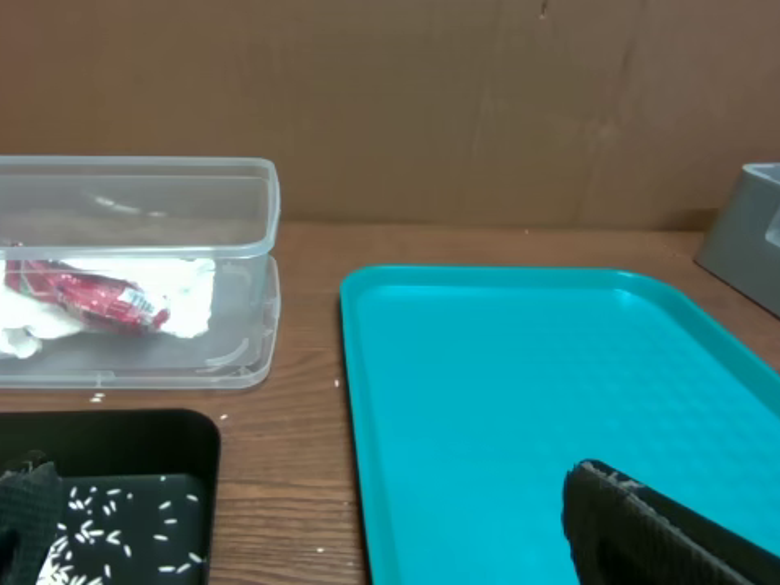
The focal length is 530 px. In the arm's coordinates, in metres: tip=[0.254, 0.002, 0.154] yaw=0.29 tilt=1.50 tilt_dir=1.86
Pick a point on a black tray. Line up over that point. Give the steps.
Black tray: at (142, 452)
Spot straight below the gripper: below the picture
Error right in the picture ≈ -0.089 m
Error up in the picture ≈ 0.140 m
Picture right, in the arm's axes = (cos(yaw), sin(yaw)) = (cos(0.29), sin(0.29)) = (0.958, 0.286)
Picture up, in the arm's axes = (-sin(yaw), cos(yaw)) = (-0.286, 0.958)
Move = error right × picture right + error up × picture up = -0.089 × (0.958, 0.286) + 0.140 × (-0.286, 0.958) = (-0.125, 0.109) m
Goal = tip + move = (0.254, 0.002) + (-0.125, 0.109) = (0.129, 0.111) m
Length of the move = √((-0.125)² + 0.109²) = 0.166 m
Lined up to begin with (within 0.02 m)? 0.166 ≥ 0.02, so no
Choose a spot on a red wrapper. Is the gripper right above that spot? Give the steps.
Red wrapper: at (98, 299)
Spot straight below the gripper: below the picture
Error right in the picture ≈ -0.136 m
Error up in the picture ≈ 0.224 m
Picture right, in the arm's axes = (cos(yaw), sin(yaw)) = (cos(0.29), sin(0.29)) = (0.958, 0.286)
Picture up, in the arm's axes = (-sin(yaw), cos(yaw)) = (-0.286, 0.958)
Move = error right × picture right + error up × picture up = -0.136 × (0.958, 0.286) + 0.224 × (-0.286, 0.958) = (-0.194, 0.176) m
Goal = tip + move = (0.254, 0.002) + (-0.194, 0.176) = (0.060, 0.178) m
Length of the move = √((-0.194)² + 0.176²) = 0.262 m
Lined up (within 0.02 m)? 0.262 ≥ 0.02, so no
